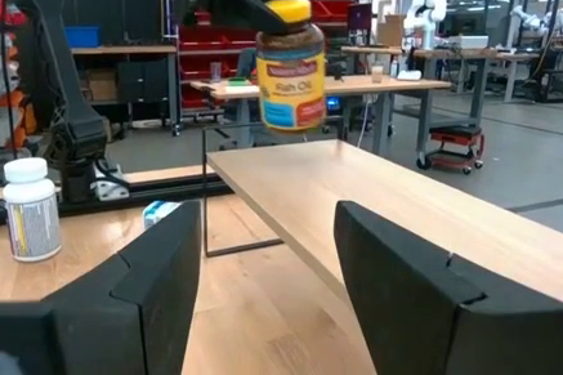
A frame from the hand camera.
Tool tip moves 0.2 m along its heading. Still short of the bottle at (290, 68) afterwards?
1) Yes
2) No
1

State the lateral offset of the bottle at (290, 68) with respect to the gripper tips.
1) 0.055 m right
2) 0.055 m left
1

